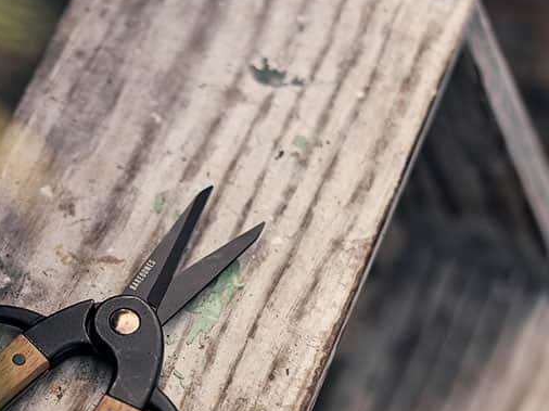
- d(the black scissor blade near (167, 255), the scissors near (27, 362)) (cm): 6.5
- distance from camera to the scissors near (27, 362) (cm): 63.5
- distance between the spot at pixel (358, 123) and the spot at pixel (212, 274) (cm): 8.7
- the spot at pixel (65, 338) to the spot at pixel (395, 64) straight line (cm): 17.2
